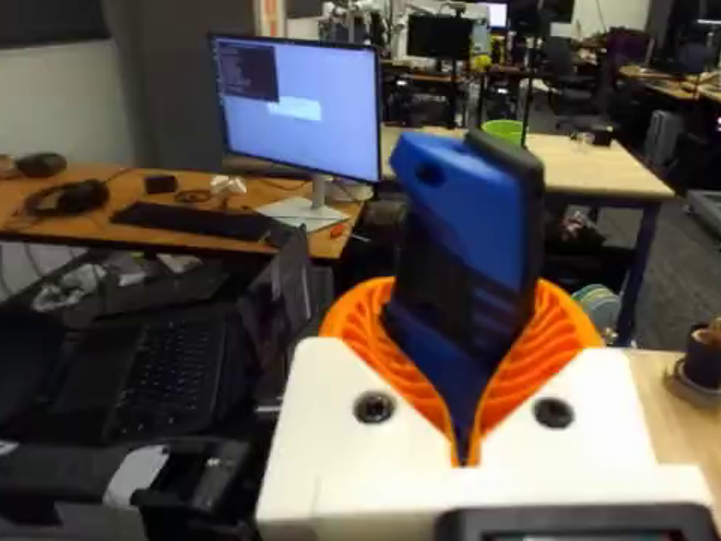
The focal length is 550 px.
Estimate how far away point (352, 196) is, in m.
2.17
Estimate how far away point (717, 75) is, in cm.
597.3
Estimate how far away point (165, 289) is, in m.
3.11
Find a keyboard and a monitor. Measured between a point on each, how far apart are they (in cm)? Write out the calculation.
Keyboard: at (146, 215), depth: about 175.5 cm
Monitor: at (296, 84), depth: about 170.2 cm
Offset in the image plane: about 63.7 cm
Depth offset = 175.5 - 170.2 = 5.3 cm
Straight-line distance = sqrt(offset in the image plane^2 + depth offset^2) = sqrt(63.7^2 + 5.3^2) = 63.9 cm
